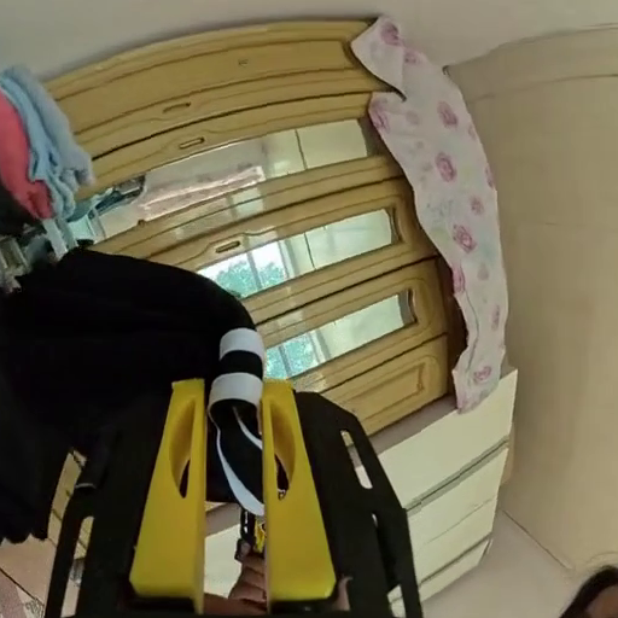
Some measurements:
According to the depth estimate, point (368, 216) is 1.24 m from the camera.
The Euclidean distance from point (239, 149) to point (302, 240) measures 0.35 m.
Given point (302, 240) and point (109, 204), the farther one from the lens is point (302, 240).
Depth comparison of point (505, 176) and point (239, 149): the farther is point (505, 176).
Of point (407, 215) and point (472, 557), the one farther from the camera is point (472, 557).
